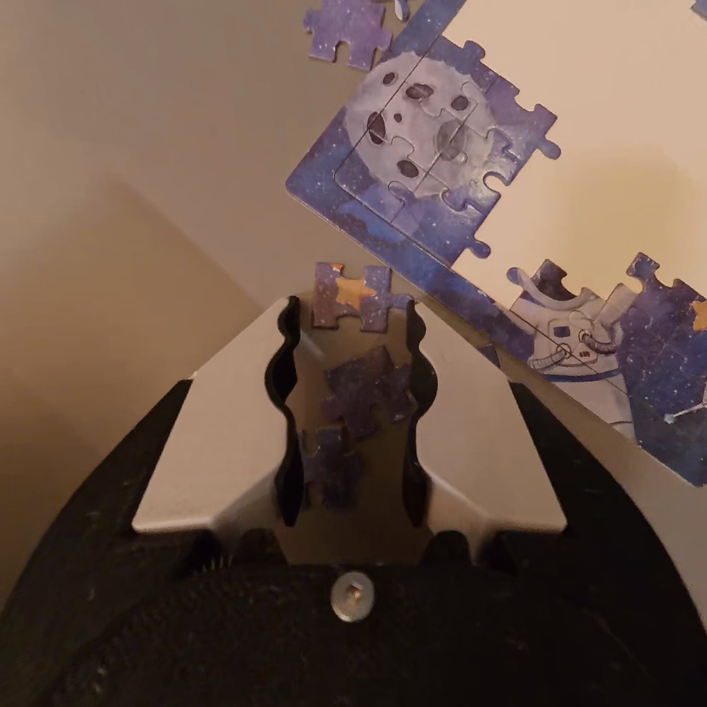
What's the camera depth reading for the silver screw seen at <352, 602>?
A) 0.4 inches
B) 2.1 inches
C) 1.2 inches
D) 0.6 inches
B
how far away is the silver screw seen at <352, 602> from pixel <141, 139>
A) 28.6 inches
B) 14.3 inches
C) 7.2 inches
C
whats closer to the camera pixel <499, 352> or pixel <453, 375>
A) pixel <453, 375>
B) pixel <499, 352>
A
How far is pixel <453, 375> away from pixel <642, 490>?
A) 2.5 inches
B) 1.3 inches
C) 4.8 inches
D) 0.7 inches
C
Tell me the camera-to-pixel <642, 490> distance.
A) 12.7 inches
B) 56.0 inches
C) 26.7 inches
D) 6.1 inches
D
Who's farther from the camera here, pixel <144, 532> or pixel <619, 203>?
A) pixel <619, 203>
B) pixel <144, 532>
A
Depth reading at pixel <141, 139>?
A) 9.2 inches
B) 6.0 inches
B
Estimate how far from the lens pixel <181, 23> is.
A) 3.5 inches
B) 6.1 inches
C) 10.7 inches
B
